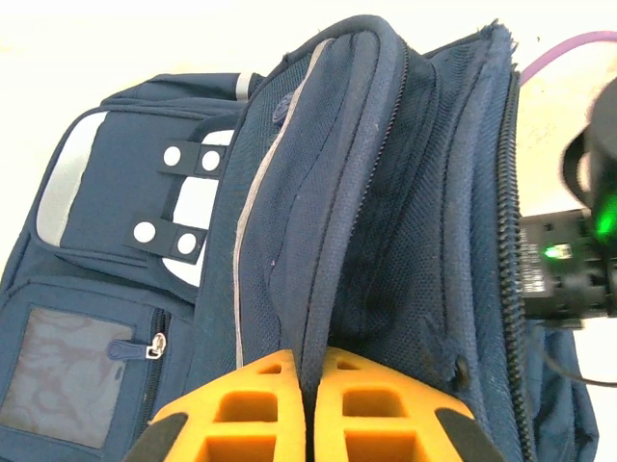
Which is further off, the spot at <196, 18> or the backpack at pixel <318, 192>? Format: JSON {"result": "spot at <196, 18>"}
The spot at <459, 217> and the spot at <84, 147>: which of them is farther from the lens? Format: JSON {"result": "spot at <84, 147>"}
At what distance from the camera does the spot at <384, 371> appear, in mm? Format: JSON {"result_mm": 76}
In this picture, how far from the camera is the spot at <610, 203>, in mm? Format: JSON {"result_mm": 117}
How far off is the spot at <311, 237> from the backpack at pixel <318, 192>, in mm? Format: JSON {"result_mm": 11}
Camera distance of the spot at <341, 76>, in mm? Format: JSON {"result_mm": 95}
